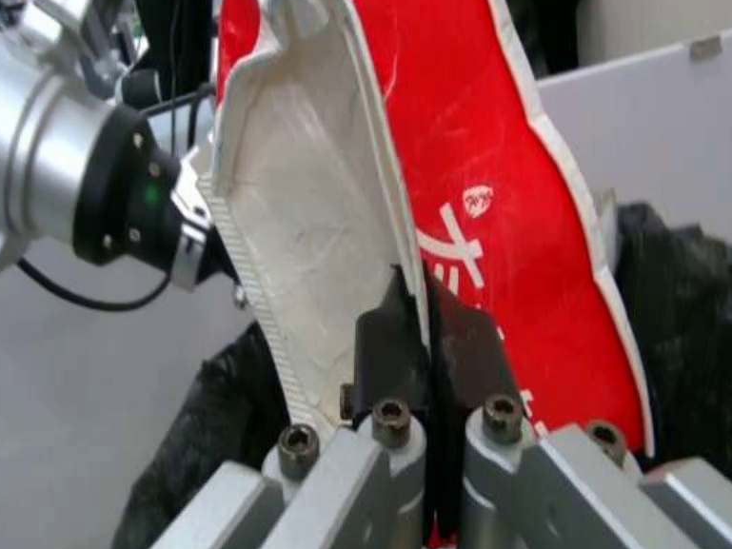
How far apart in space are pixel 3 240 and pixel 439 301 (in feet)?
0.721

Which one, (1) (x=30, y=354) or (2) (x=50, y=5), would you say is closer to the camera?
(2) (x=50, y=5)

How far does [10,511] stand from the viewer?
596 mm

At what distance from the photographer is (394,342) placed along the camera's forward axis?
11.1 cm

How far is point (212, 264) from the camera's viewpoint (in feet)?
0.923

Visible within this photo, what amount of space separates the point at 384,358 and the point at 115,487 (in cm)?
64.9

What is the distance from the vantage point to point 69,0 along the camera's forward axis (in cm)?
22.3

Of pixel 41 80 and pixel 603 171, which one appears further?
pixel 603 171

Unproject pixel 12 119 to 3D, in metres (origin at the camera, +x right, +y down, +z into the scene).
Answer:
(-0.158, -0.052, 0.212)

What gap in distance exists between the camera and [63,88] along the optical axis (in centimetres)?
22.8

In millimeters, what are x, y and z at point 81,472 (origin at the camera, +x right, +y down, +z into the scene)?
(-374, 196, 604)

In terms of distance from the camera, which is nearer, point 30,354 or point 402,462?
point 402,462

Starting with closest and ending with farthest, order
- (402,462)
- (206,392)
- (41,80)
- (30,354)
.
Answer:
(402,462) → (41,80) → (206,392) → (30,354)

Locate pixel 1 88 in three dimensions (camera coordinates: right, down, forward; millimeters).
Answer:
(-163, -62, 212)

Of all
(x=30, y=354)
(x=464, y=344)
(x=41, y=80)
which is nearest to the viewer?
(x=464, y=344)

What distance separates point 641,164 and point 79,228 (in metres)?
0.667

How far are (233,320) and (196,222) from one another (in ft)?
1.108

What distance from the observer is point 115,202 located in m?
0.241

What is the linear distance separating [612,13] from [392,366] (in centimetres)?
114.2

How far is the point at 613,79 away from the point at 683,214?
0.207m

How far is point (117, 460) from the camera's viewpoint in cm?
61.2

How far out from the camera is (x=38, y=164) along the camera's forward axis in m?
0.219

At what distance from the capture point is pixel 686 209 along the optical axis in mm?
670
